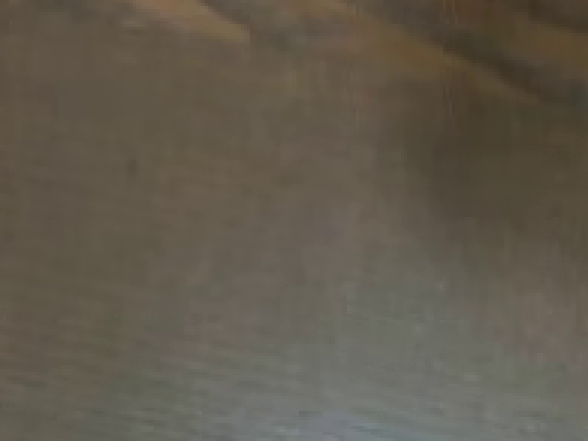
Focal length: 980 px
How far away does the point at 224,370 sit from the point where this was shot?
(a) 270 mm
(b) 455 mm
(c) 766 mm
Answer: (a)
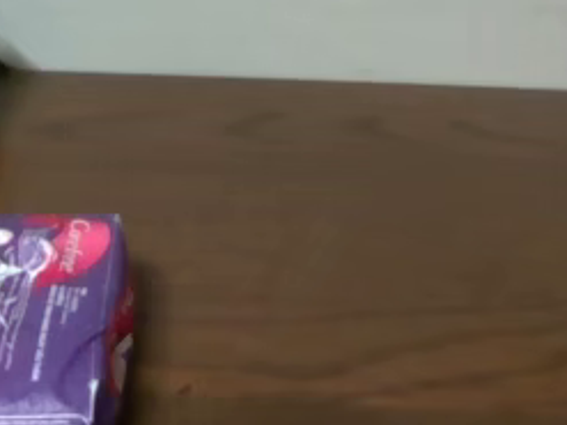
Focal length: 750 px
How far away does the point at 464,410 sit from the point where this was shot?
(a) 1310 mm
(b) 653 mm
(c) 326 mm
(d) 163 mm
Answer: (c)
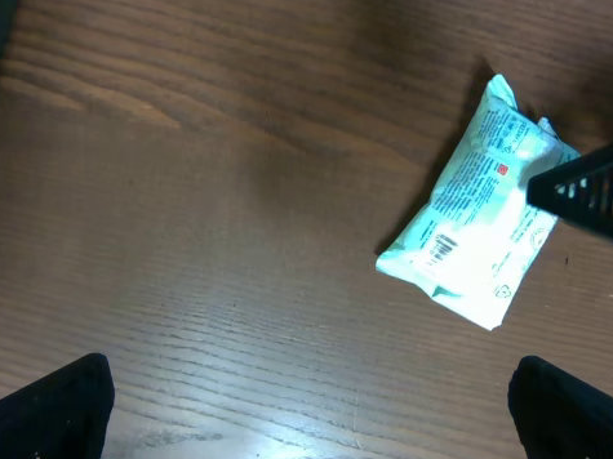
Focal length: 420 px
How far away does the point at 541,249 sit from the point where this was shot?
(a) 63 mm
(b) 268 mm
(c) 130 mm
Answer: (b)
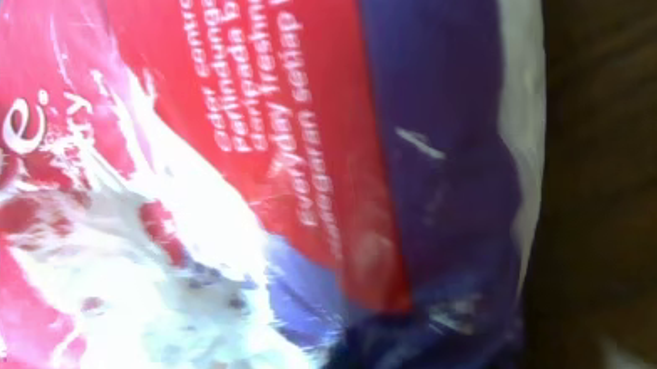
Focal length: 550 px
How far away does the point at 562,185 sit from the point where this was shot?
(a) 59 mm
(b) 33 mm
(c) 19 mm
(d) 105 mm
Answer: (d)
